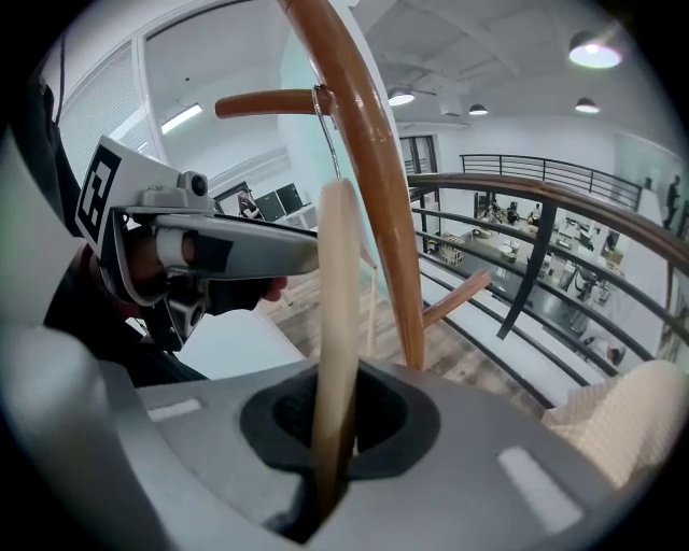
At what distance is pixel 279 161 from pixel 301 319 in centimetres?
281.6

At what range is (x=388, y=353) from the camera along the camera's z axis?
1.11 meters

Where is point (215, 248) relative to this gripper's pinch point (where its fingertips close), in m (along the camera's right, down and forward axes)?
(-0.066, -0.068, -0.030)

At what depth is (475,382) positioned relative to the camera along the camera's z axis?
0.73m

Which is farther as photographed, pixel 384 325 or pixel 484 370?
pixel 384 325

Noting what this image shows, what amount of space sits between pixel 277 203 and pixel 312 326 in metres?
2.13

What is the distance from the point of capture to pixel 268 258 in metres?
0.09

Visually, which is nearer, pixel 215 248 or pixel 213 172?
pixel 215 248

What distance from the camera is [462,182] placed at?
25.18 inches

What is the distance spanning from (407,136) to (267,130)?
380.6 centimetres

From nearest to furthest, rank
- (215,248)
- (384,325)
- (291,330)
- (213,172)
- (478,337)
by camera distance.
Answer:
1. (215,248)
2. (478,337)
3. (384,325)
4. (291,330)
5. (213,172)

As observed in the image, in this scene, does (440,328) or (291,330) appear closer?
(440,328)

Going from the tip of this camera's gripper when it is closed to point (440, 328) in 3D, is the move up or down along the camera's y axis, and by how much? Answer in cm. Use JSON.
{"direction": "down", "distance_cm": 36.7}

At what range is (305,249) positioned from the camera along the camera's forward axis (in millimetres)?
106

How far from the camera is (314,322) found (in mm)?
1624

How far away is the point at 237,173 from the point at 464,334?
379.0 cm

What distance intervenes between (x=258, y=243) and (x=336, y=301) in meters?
0.06

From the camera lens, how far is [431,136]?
4.02 m

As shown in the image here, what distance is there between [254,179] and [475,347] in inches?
148.04

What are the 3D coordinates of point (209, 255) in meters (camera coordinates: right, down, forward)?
(-0.078, -0.011, 0.077)

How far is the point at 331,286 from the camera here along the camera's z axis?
3.06 inches

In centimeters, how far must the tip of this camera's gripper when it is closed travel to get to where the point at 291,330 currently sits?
169.6

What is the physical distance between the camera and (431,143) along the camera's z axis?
163.87 inches

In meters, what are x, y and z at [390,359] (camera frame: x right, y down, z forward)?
(0.316, 0.615, 1.066)

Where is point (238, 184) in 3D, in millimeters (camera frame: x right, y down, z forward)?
(-1937, -1619, 2398)

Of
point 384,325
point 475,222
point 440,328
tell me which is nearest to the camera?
point 475,222

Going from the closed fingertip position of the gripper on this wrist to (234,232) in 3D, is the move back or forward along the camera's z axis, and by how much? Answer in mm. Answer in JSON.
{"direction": "back", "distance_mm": 28}
